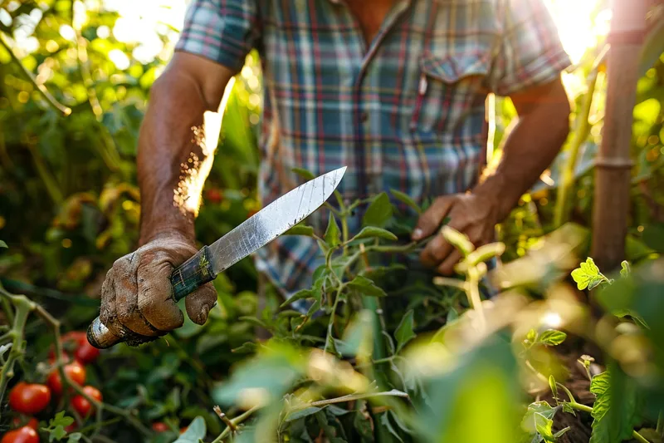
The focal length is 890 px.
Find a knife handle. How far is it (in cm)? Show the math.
Pixel: (180, 291)
Opposite edges: (90, 342), (210, 263)
Span in pixels = √((210 - 90)² + (342 - 263)²) = 144 px
Actual span ≈ 15.6 cm
Depth = focal length · actual span / span in pixels = 890 · 15.6 / 144 = 96.4 cm
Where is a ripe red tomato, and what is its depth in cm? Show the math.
Pixel: (29, 397)
Opposite edges: (9, 400), (50, 396)
Span in pixels = √((50 - 9)² + (400 - 396)²) = 41 px
Actual span ≈ 5.2 cm
Depth = focal length · actual span / span in pixels = 890 · 5.2 / 41 = 112.9 cm
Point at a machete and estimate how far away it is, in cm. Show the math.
Pixel: (239, 243)
Opposite edges: (92, 343), (344, 171)
Span in pixels = √((344 - 92)² + (343 - 171)²) = 305 px
Actual span ≈ 31.1 cm
Depth = focal length · actual span / span in pixels = 890 · 31.1 / 305 = 90.8 cm
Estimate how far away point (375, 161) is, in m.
1.484
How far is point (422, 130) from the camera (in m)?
1.516
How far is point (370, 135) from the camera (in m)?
1.479
